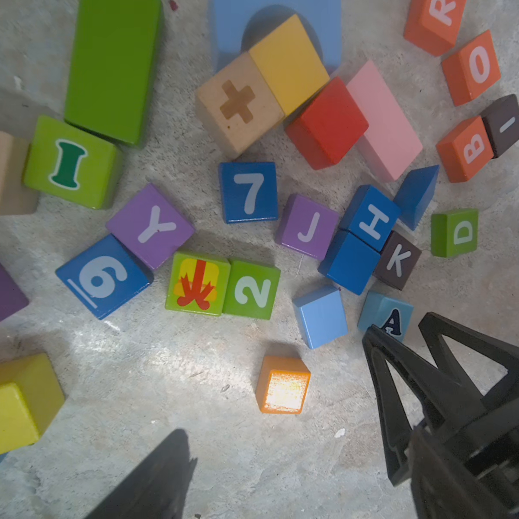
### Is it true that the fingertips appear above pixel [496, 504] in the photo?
yes

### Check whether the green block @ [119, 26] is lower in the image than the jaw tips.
no

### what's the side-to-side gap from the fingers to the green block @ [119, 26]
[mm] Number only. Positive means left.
77

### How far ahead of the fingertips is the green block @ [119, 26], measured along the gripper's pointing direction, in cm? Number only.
9.1

